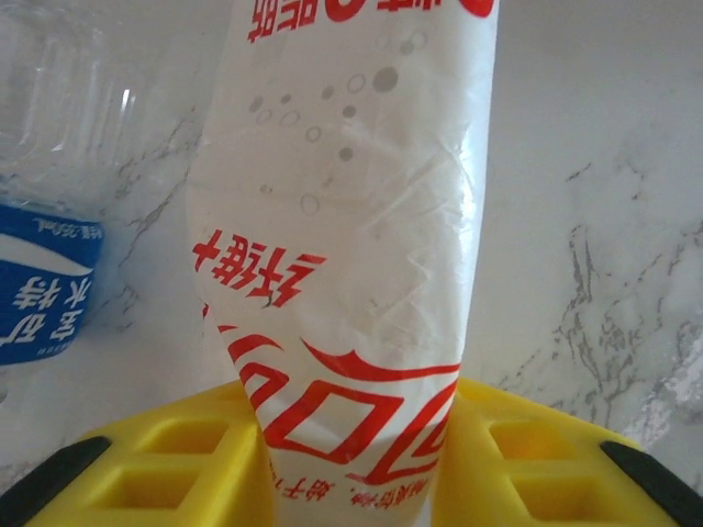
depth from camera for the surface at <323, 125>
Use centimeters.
7.3 centimeters.
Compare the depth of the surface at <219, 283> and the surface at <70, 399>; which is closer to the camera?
The surface at <219, 283>.
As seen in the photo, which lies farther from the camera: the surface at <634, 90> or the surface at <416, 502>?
The surface at <634, 90>.
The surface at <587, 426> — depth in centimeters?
6.9 centimeters.
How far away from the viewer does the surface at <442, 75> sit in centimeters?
6.9 centimeters.
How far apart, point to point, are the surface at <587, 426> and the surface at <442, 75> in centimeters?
6.1 centimeters.
